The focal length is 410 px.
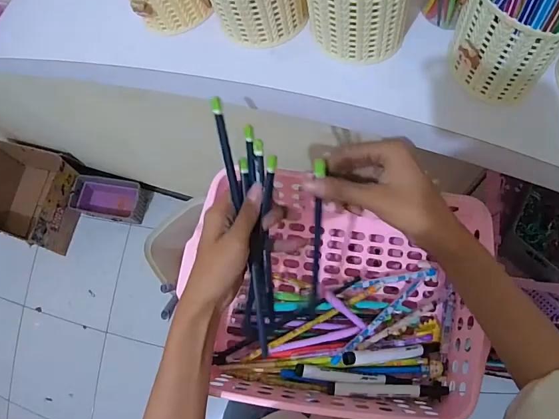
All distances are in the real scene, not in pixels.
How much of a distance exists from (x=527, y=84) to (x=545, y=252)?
0.32 metres

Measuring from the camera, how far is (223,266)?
0.32 meters

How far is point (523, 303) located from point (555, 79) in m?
0.20

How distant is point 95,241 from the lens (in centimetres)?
141.5

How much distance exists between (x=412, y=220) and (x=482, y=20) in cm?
15.0

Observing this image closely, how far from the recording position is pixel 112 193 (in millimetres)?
1399

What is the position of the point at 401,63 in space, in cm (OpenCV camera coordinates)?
(10.1, -12.2, 31.7)

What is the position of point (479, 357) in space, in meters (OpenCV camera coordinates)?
(0.195, 0.143, 0.346)

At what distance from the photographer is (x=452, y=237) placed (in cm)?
27.7

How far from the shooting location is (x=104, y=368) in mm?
1247

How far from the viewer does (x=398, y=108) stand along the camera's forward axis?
30.9cm

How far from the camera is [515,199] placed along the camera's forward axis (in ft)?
1.74

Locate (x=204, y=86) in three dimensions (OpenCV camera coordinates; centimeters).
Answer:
(-6.8, -11.2, 35.6)

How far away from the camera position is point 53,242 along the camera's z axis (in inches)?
51.42

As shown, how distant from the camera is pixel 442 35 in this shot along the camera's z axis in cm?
32.2
